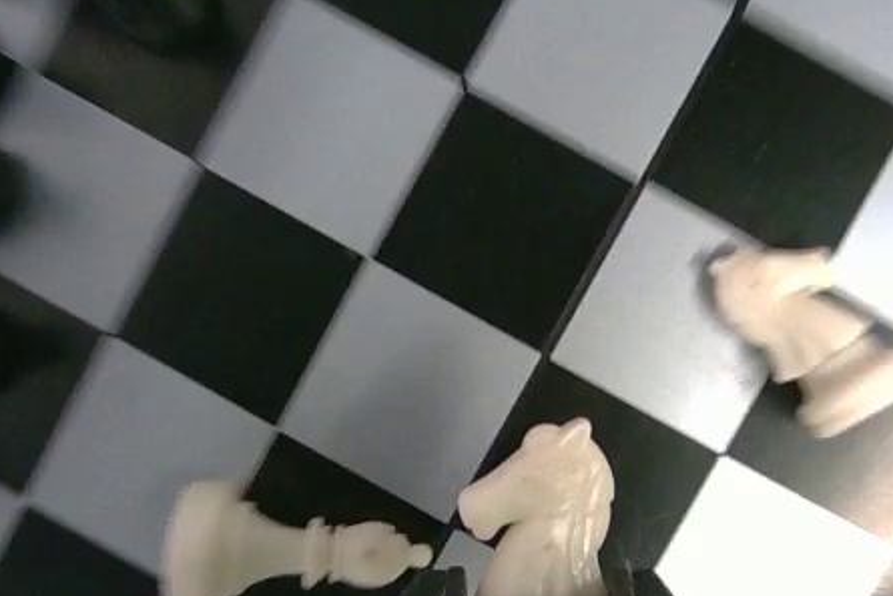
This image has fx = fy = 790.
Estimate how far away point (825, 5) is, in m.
0.123
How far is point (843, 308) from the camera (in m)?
0.125
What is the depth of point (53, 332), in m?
0.128
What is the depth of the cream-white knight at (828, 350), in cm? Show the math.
Actual size ≈ 3.0 cm
Edge pixels: (752, 249), (875, 413)
Size in pixels = sqrt((875 - 752)^2 + (413 - 249)^2) = 205 px
Distance from the camera = focal length * actual size / size in pixels = 790 * 3.0 / 205 = 11.6 cm
